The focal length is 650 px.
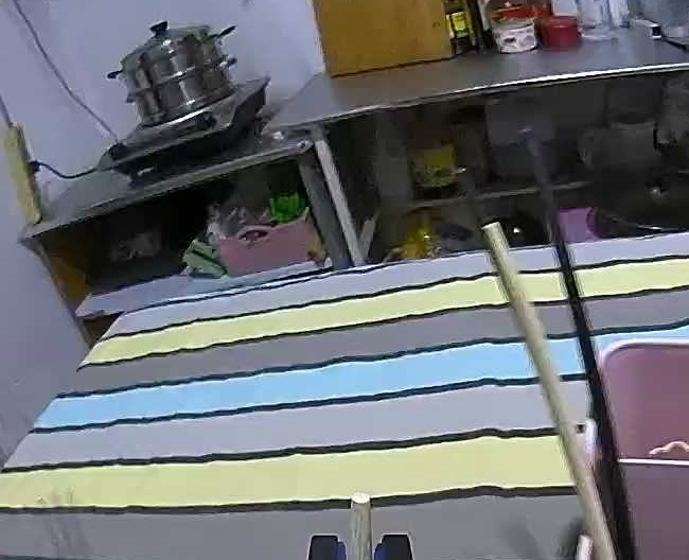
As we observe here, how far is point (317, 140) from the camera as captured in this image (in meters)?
1.269

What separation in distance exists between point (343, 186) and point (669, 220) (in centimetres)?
68.7

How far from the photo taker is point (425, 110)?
1531 mm

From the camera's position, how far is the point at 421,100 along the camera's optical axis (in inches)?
46.75

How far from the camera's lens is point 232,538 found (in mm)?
387

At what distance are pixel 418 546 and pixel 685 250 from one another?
37.6cm

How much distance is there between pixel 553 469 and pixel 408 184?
1288 millimetres

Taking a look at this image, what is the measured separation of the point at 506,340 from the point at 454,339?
1.66 inches

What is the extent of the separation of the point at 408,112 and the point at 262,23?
46.1 cm

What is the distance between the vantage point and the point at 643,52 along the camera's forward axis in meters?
1.178

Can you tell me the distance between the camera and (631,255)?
1.811 ft

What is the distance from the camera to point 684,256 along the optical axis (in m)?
0.527

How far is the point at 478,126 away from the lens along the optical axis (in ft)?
5.045

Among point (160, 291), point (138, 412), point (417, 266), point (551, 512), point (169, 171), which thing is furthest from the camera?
point (160, 291)

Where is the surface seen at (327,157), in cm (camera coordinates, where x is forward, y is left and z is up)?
(128.9, 3.5, 24.5)

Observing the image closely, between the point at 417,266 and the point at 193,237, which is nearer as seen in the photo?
the point at 417,266

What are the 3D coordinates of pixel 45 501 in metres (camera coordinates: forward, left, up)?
(0.472, 0.248, -0.173)

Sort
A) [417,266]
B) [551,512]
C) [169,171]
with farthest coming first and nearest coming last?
[169,171], [417,266], [551,512]

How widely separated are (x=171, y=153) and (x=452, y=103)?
66.5 cm

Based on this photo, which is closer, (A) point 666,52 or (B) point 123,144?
(A) point 666,52

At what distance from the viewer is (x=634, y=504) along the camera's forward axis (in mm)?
206

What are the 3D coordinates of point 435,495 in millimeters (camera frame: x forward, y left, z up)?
(372, -54, -128)

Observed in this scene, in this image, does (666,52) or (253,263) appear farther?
(253,263)
